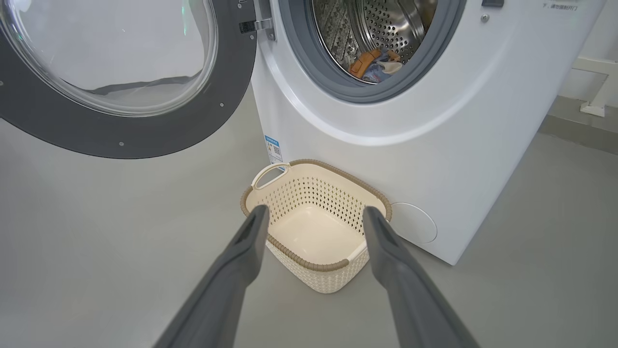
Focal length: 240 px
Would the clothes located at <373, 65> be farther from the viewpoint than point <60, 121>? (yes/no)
yes

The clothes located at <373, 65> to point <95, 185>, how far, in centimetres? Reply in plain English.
In the real scene, the clothes located at <373, 65> and point <95, 185> are separated by 94.7 cm, point to point.

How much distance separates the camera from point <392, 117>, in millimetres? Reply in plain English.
Point <392, 117> is at a depth of 388 mm.

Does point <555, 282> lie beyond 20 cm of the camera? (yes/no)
yes

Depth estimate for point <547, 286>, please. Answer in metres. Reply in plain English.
Measured from the camera, point <547, 286> is 0.413 m away.

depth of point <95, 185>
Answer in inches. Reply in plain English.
Point <95, 185> appears at a camera distance of 30.7 in.

